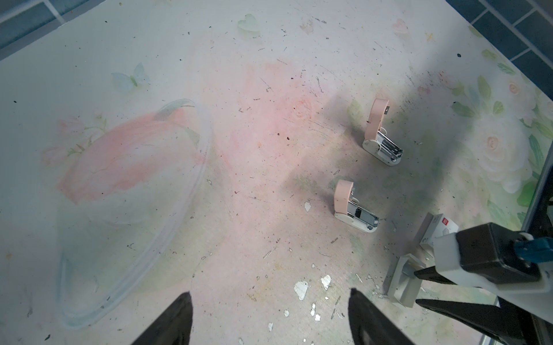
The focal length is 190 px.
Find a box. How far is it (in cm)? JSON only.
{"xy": [442, 225], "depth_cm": 28.2}
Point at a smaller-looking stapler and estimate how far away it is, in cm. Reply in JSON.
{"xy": [379, 145], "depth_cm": 28.7}
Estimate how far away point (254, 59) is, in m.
0.304
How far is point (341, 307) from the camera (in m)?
0.252
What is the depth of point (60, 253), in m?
0.210
